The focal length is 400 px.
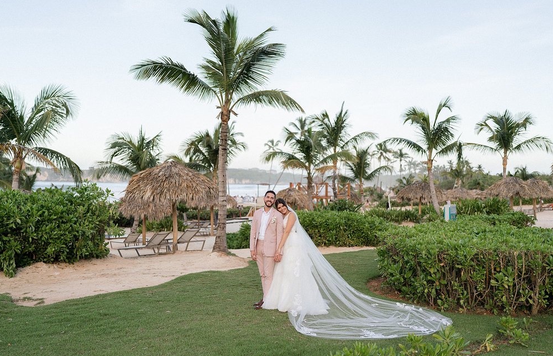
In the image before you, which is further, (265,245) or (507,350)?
(265,245)

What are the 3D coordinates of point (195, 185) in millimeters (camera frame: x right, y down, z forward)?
(-2918, 270, 14586)

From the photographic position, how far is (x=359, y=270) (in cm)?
925

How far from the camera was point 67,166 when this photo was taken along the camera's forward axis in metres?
14.8

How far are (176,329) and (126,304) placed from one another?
1.66 m

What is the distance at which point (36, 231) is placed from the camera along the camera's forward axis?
349 inches

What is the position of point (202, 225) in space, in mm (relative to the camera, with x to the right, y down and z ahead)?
(-4651, 2964, 25531)

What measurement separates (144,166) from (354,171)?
1707 cm

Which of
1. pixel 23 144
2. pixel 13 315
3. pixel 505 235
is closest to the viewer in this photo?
pixel 13 315

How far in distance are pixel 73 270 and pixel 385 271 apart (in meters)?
6.97

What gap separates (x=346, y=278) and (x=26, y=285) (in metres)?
6.38

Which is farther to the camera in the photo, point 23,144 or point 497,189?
point 497,189

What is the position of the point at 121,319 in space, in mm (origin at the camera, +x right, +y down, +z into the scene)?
(-2068, 1883, 5383)

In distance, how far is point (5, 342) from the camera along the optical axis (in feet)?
14.8

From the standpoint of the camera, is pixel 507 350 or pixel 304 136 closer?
pixel 507 350

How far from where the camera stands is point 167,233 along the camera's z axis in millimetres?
14883

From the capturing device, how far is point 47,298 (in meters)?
6.80

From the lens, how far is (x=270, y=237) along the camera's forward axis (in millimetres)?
6012

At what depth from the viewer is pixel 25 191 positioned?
11.9 m

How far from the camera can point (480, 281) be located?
562 cm

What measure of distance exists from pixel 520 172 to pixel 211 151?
35.6 meters

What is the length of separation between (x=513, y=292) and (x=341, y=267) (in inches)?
180

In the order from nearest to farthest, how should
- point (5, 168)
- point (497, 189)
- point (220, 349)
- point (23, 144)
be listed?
point (220, 349)
point (23, 144)
point (5, 168)
point (497, 189)
